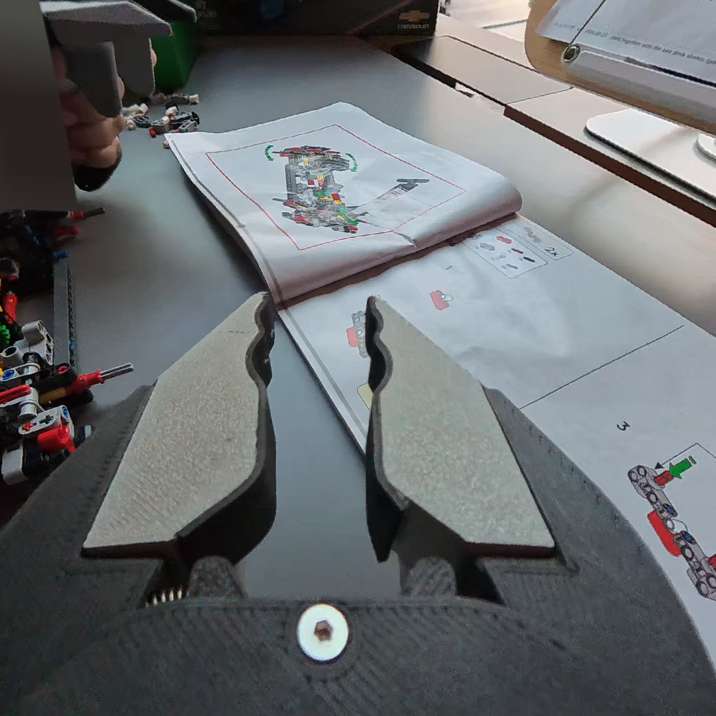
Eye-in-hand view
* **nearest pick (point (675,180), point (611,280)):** point (611,280)
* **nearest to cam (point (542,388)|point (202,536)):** point (202,536)
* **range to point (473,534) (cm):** 6.8
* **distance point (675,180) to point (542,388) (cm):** 25.8
